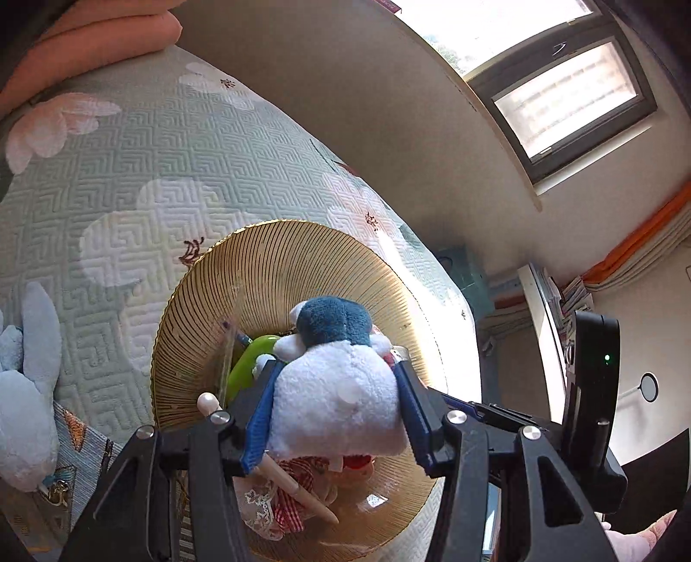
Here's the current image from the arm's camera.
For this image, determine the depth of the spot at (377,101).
around 82.0 cm
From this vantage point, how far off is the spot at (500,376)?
around 149.7 cm
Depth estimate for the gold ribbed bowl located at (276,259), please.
around 20.4 cm
